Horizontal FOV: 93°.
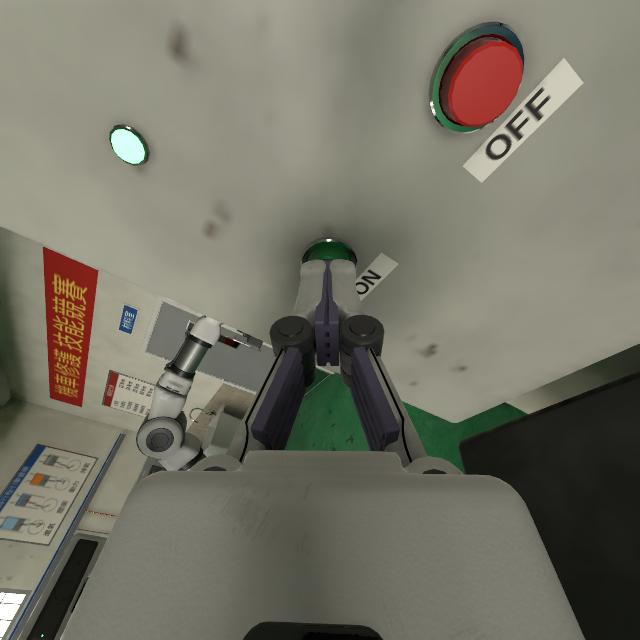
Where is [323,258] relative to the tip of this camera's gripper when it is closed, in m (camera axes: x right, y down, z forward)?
(-0.002, -0.020, 0.008)

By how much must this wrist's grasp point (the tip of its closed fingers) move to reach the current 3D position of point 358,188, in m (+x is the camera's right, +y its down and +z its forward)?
(0.013, -0.048, -0.004)

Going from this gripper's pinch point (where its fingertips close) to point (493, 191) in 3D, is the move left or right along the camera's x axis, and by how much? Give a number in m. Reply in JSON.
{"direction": "right", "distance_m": 0.071}

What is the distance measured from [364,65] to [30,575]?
20.154 feet

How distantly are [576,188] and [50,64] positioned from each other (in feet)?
0.688

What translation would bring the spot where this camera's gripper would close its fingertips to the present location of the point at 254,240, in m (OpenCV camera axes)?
(-0.037, -0.031, 0.018)

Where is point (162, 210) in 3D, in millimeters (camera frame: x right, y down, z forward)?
(-76, -53, 146)

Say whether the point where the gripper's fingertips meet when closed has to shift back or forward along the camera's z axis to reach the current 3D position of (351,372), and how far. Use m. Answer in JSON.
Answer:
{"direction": "back", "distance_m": 0.035}

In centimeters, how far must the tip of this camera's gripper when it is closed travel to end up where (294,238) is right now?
3.9

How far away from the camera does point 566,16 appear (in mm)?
92

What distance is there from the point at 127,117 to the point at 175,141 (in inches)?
0.73

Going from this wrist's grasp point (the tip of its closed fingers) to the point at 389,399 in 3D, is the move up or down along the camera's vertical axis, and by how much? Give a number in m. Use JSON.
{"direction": "down", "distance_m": 0.031}

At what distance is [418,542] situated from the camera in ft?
0.148

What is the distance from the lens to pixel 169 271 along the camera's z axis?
6.76 inches

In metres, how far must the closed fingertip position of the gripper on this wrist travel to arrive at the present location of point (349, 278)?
0.015

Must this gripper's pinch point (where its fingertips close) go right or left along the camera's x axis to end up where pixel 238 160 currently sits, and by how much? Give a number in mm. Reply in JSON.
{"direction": "left", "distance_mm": 38}

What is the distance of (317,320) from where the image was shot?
0.106 meters

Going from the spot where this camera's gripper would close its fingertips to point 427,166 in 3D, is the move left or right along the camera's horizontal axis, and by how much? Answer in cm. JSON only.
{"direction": "right", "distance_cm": 4.1}

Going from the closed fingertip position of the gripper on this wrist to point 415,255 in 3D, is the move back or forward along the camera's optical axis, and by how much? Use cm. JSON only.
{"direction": "forward", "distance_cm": 1.9}

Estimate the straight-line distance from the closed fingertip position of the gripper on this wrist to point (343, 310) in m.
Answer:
0.027
